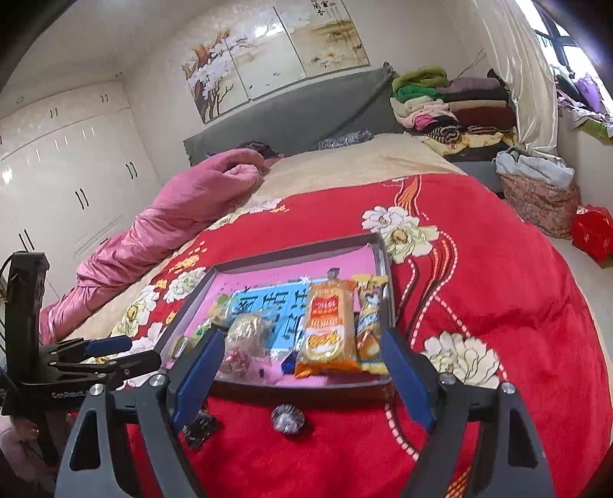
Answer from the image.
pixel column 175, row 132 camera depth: 84.2 inches
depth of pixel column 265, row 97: 72.7 inches
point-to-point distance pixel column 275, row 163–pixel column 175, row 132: 59.5 inches
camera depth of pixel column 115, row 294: 25.7 inches
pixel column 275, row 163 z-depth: 71.5 inches
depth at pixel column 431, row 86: 43.2 inches
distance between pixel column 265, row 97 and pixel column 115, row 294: 85.3 inches
